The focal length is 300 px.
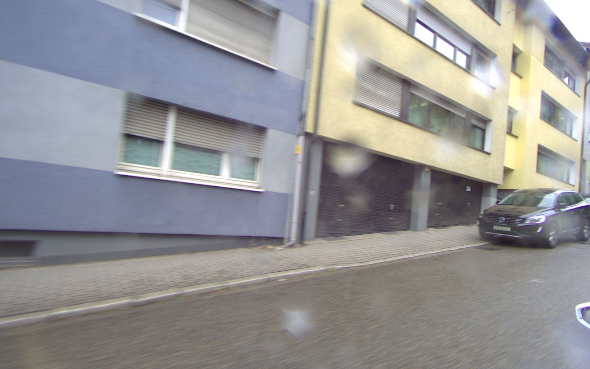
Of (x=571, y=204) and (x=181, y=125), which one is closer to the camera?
(x=181, y=125)

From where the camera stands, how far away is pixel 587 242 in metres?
8.85

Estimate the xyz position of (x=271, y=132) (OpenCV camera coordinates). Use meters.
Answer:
(-0.60, -1.23, 7.17)

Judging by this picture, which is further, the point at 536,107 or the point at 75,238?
the point at 536,107

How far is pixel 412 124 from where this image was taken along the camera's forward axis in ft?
33.2

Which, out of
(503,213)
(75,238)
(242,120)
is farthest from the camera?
(503,213)

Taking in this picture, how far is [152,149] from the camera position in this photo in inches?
237

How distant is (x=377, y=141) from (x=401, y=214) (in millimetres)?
2985

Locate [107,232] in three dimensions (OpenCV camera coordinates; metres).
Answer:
(-3.41, 0.79, 5.43)

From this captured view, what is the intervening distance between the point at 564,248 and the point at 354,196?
5660 millimetres

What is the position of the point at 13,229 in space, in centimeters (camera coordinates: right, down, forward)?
(-443, 64, 472)

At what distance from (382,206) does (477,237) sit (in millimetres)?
3121

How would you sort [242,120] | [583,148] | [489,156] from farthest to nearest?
[583,148] → [489,156] → [242,120]

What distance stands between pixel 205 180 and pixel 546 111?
20.3m

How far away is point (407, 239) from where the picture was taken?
8847 millimetres

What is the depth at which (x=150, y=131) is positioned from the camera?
5.88 m

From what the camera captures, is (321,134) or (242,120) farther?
(321,134)

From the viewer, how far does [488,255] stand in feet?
29.2

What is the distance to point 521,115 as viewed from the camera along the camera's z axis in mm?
15128

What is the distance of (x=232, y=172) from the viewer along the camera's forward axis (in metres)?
6.93

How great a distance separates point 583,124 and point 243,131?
82.3ft

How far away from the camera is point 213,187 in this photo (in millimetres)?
6442

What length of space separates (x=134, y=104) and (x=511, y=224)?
10.0 metres
